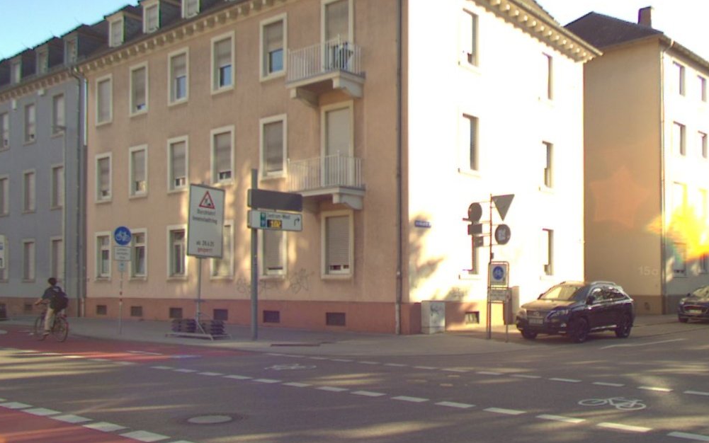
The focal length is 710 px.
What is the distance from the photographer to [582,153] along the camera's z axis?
98.6 ft

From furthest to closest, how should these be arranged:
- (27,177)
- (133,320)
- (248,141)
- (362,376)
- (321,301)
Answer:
(27,177) > (133,320) > (248,141) > (321,301) > (362,376)

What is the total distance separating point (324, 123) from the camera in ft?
76.2

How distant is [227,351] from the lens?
54.4 ft

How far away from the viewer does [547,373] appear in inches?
458

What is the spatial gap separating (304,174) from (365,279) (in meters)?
4.23

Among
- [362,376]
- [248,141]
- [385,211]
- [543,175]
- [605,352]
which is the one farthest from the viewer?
[543,175]

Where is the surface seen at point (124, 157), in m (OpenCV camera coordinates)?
(-9.77, -2.62, 31.17)

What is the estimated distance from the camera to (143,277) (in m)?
30.0

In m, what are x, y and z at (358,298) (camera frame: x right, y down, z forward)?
(0.13, 2.33, 21.78)

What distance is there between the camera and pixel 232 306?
25719 mm

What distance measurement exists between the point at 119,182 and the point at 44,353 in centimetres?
1639

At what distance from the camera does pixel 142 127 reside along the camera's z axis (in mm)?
30435

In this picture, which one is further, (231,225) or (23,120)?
(23,120)

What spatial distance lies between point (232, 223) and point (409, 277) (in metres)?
8.20

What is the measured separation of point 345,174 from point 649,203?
18.2 meters

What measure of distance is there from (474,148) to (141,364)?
1403 centimetres

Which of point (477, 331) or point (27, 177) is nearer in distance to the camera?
point (477, 331)

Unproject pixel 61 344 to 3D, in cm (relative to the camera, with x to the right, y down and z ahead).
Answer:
(-767, 318, 1902)

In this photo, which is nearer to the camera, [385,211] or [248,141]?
[385,211]

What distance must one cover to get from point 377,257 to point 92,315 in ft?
55.2

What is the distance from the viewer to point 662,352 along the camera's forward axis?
52.8ft

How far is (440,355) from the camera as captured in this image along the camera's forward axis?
15641 millimetres
